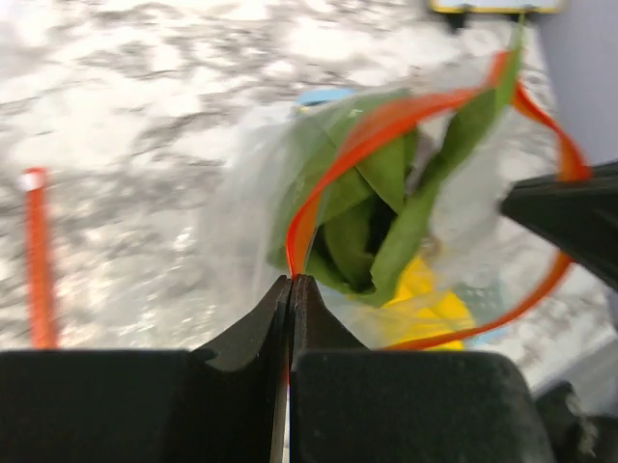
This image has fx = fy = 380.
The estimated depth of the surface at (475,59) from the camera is 58.2 cm.
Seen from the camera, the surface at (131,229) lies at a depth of 36.7 cm.
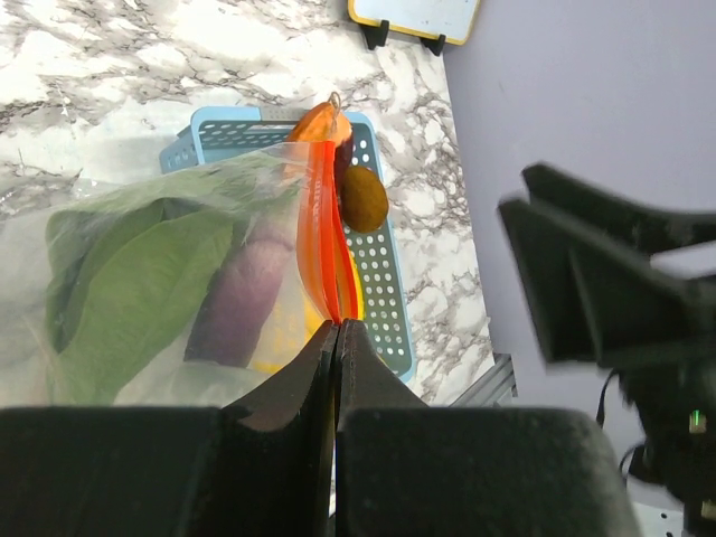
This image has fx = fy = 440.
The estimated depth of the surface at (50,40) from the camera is 32.8 cm.
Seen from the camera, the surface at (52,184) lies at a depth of 32.5 cm.
